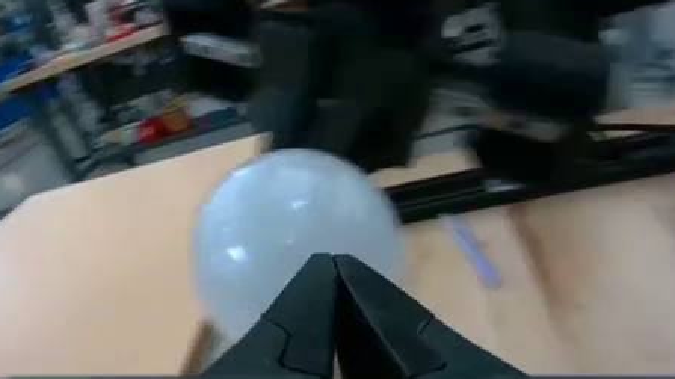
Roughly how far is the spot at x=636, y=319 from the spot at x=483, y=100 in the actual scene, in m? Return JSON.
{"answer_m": 0.331}
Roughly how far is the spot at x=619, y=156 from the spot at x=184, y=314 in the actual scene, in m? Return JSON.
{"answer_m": 0.541}
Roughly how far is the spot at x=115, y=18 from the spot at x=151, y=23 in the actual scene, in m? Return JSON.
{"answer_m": 0.168}
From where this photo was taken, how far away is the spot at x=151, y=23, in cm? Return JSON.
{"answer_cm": 223.1}
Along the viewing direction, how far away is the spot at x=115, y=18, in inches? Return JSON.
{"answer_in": 86.5}
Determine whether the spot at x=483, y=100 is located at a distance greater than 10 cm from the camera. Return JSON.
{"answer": true}
